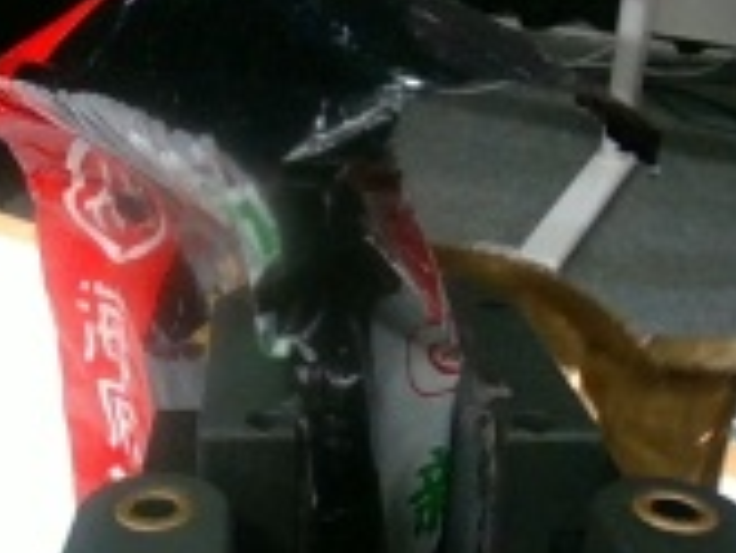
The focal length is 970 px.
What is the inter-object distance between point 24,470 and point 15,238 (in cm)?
17.9

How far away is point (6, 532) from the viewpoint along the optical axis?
35.4cm

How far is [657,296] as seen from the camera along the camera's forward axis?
4.831 feet

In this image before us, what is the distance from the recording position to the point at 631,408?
0.526ft

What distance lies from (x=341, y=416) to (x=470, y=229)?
1551 millimetres

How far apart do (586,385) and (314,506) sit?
0.092 m

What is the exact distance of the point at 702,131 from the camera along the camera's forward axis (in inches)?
72.93

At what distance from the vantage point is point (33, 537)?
35.3 centimetres

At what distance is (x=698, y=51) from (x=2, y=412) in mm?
1877

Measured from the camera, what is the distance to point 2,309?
46.5 centimetres

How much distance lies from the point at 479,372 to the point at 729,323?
142.3 centimetres

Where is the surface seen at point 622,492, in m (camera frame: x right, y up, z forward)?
(0.019, -0.017, 0.077)

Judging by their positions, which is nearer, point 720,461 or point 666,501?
point 666,501

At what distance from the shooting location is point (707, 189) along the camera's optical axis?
1.701 metres

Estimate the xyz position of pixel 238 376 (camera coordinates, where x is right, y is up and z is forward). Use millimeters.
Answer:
(-11, -9, 84)

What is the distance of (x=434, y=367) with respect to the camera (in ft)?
0.286

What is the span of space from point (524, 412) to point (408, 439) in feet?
0.036

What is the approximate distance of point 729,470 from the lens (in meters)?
0.378

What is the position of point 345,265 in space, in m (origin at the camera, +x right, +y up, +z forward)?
(-0.002, 0.001, 0.086)
